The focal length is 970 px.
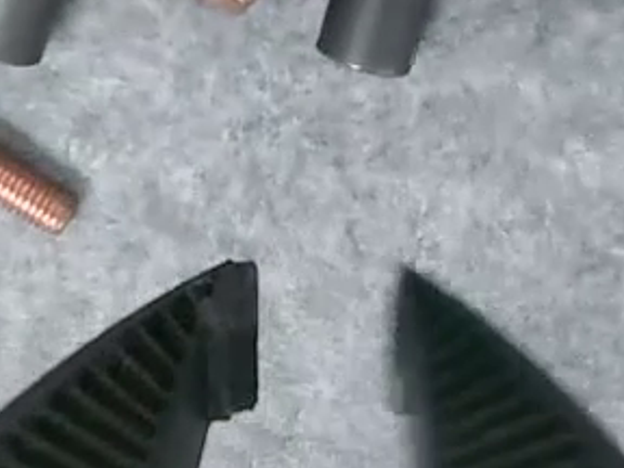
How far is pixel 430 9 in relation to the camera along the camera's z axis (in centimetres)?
18.1

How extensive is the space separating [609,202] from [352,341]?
60 mm

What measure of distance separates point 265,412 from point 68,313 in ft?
0.155

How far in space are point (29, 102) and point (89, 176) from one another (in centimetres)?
1.9

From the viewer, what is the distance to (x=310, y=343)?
209 millimetres

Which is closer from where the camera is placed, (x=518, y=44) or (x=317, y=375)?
(x=518, y=44)

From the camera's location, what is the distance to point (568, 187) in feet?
0.633

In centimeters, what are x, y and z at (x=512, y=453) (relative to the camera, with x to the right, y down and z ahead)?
(2.0, 2.1, 9.8)

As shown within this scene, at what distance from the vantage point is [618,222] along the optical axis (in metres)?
0.195

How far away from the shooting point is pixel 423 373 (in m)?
0.111

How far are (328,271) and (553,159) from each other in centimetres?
5.1

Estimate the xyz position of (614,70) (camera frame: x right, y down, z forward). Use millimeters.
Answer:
(58, -31, 183)

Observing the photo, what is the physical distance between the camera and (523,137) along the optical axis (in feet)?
0.622

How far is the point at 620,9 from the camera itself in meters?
0.179

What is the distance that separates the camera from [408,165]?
0.193 m

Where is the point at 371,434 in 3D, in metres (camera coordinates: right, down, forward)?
(0.013, 0.043, 0.217)

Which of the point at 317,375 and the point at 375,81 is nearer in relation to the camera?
the point at 375,81

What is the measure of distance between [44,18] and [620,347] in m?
0.132

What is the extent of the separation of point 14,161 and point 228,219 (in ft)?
0.142

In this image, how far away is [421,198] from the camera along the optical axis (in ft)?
0.641
